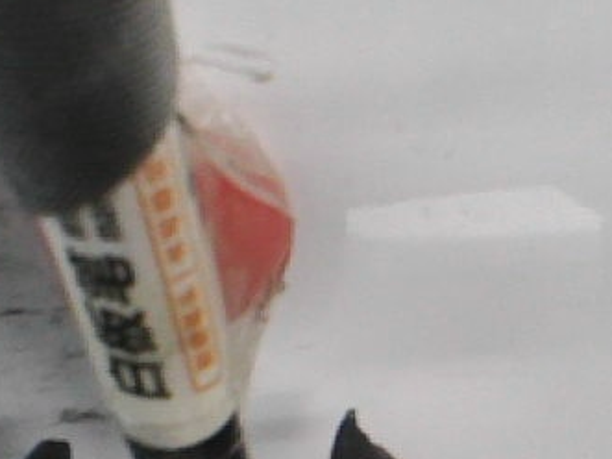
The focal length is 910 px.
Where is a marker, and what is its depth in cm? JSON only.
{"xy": [134, 258], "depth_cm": 8.5}
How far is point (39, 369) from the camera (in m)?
0.133
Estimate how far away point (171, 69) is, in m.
0.079
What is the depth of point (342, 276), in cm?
12.1
